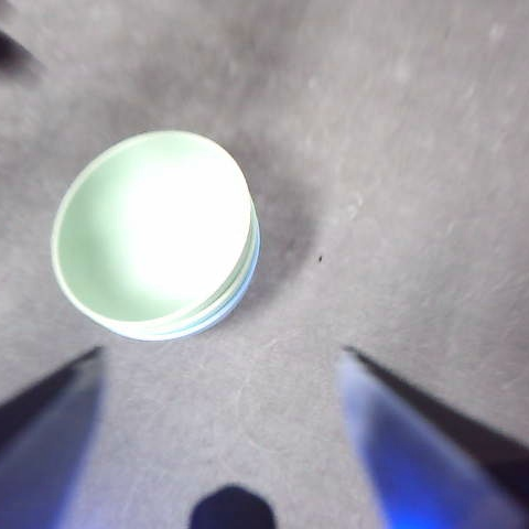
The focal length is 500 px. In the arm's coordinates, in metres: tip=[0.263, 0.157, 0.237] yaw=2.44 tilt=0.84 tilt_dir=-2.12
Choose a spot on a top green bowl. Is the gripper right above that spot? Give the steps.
Top green bowl: at (152, 230)
Spot straight below the gripper: (273, 447)
Offset right in the picture ≈ -0.087 m
Offset up in the picture ≈ 0.156 m
Picture right, in the arm's axes = (cos(yaw), sin(yaw)) = (cos(2.44), sin(2.44)) = (-0.764, 0.645)
Picture up, in the arm's axes = (-sin(yaw), cos(yaw)) = (-0.645, -0.764)
Move = offset right × picture right + offset up × picture up = -0.087 × (-0.764, 0.645) + 0.156 × (-0.645, -0.764) = (-0.034, -0.175) m
New position = tip + move = (0.263, 0.157) + (-0.034, -0.175) = (0.229, -0.018) m
Distance to move = √((-0.034)² + (-0.175)²) = 0.178 m
Lined up (within 0.02 m)? 0.178 ≥ 0.02, so no
